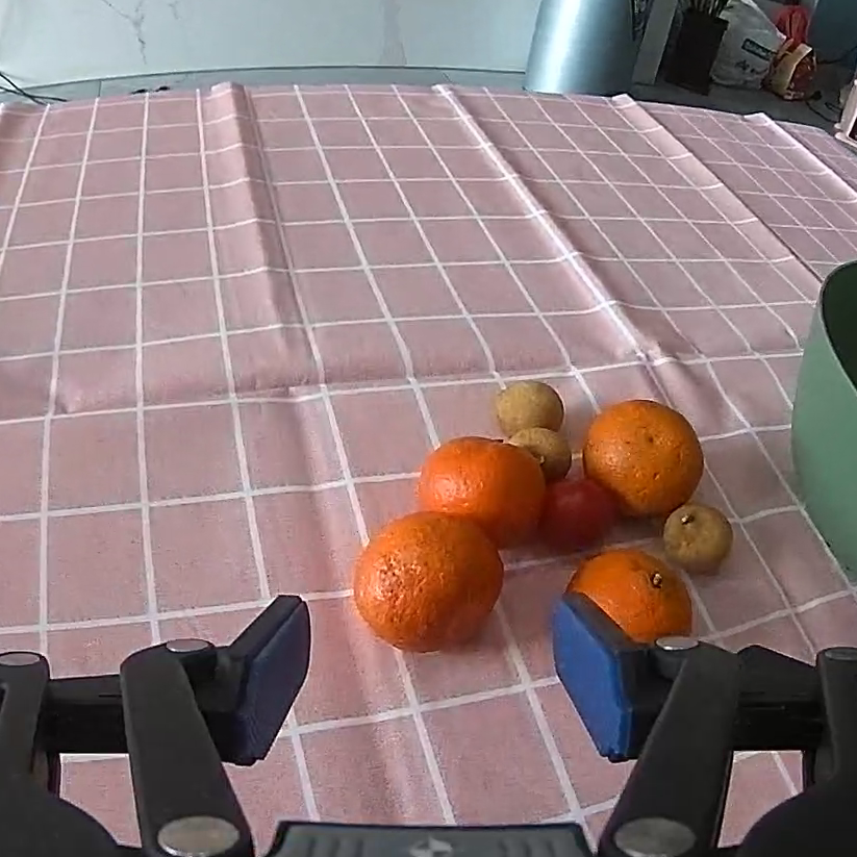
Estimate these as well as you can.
**Question:** From this photo, how wide is the orange near <427, 579>? (Unit: mm)
**Answer:** roughly 43 millimeters

